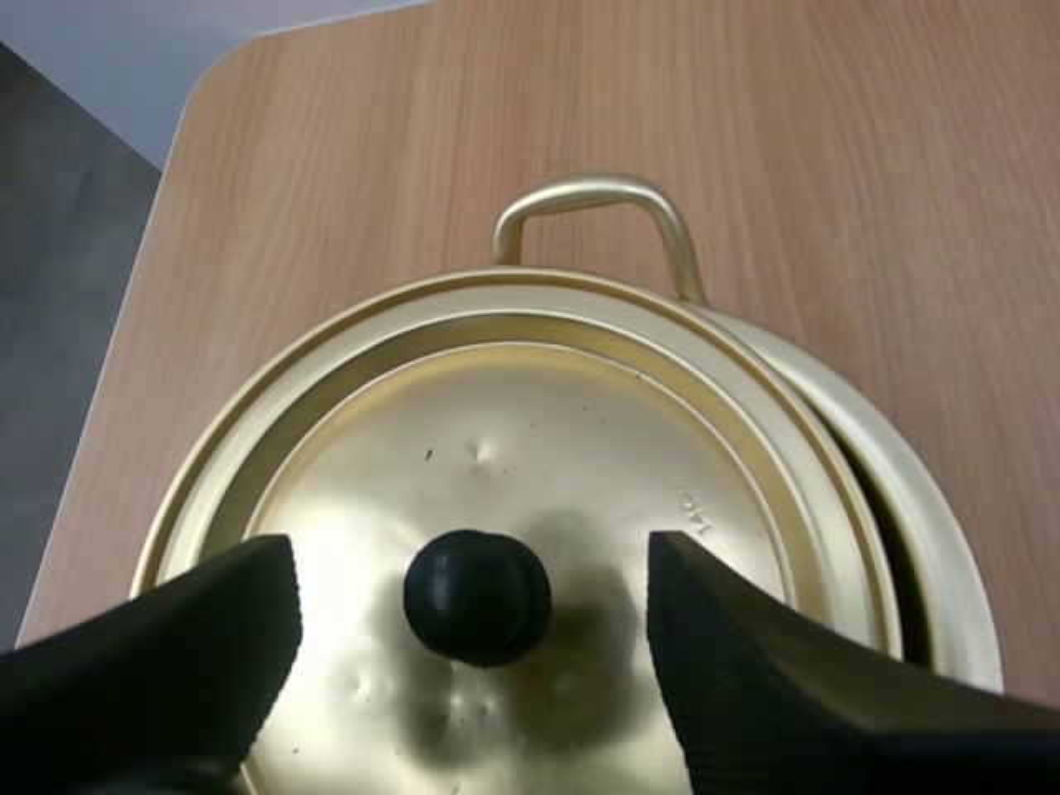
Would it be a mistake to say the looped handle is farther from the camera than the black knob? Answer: no
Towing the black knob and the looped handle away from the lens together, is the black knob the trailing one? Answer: yes
